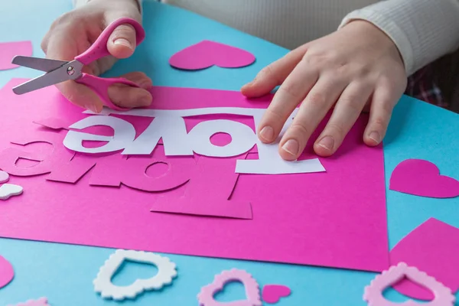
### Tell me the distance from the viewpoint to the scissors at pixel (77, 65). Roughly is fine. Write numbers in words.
sixty centimetres

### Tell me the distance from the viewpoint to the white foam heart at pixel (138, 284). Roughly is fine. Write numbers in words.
forty-six centimetres

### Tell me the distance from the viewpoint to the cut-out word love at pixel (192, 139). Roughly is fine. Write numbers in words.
fifty-eight centimetres

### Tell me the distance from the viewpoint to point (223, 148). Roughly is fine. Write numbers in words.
fifty-seven centimetres

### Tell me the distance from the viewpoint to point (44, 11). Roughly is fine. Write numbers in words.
eighty-one centimetres

